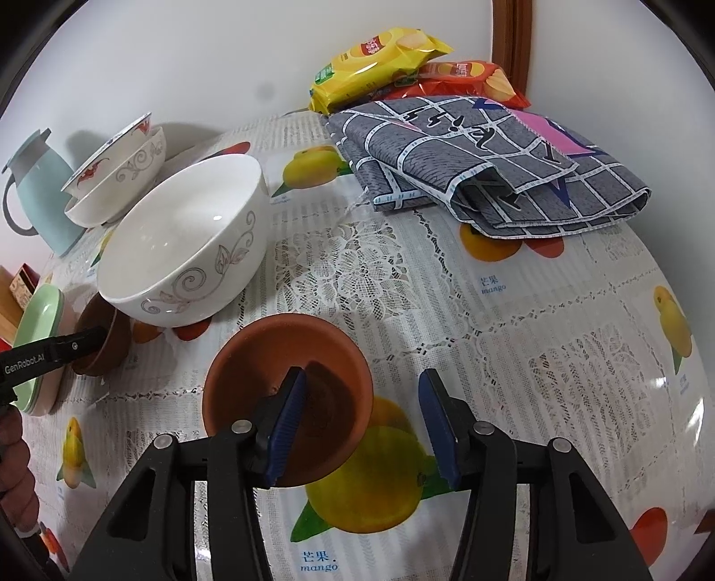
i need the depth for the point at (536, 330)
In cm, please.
12.7 centimetres or so.

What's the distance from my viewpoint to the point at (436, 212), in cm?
Approximately 17.2 centimetres.

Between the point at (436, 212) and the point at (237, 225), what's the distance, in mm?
Straight line: 125 millimetres.

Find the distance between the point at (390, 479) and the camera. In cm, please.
It's about 10.0 centimetres away.

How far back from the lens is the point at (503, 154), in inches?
Its depth is about 6.8 inches.

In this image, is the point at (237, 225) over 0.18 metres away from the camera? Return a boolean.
False

